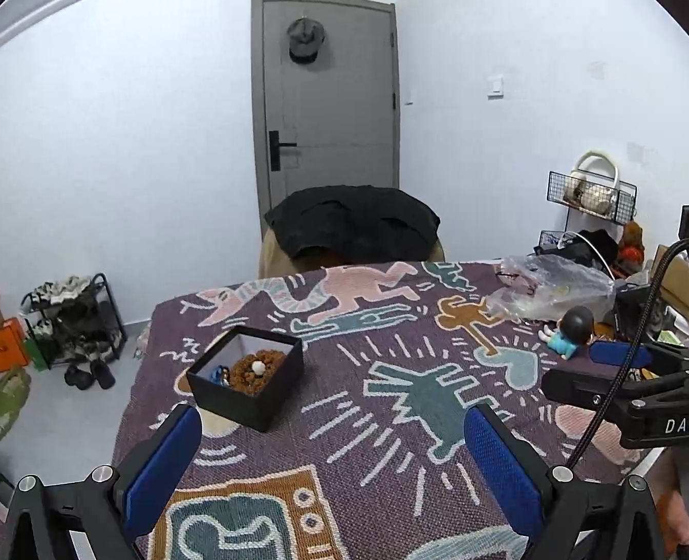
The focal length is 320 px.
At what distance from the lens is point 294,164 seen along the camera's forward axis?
1735 mm

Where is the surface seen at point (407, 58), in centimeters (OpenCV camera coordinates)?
(39.3, -136.3, 154.8)

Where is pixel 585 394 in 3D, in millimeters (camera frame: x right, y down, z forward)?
(123, 53, 117)

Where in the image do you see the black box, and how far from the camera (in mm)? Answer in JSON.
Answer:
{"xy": [245, 375], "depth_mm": 370}

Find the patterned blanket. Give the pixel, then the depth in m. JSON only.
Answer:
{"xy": [379, 418], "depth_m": 0.345}

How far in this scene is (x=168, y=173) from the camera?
1.496 m

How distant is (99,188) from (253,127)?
958 mm

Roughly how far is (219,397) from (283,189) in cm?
161.1

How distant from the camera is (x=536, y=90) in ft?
2.806

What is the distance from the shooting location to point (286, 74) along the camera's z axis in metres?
1.496

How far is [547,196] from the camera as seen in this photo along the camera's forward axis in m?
0.802

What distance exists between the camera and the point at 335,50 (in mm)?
1516

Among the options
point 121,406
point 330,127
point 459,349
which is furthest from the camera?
point 330,127

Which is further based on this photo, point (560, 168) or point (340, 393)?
point (560, 168)

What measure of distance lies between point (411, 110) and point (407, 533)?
1956 mm

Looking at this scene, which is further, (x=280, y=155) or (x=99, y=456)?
(x=280, y=155)

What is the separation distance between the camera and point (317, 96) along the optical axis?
161.1 centimetres

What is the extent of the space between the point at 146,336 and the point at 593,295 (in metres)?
0.867

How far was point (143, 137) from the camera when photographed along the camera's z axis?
4.448 ft
